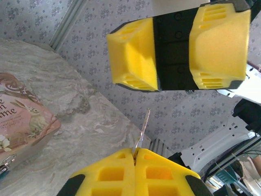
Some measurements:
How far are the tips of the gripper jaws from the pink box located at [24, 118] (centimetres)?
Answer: About 29.4 cm.
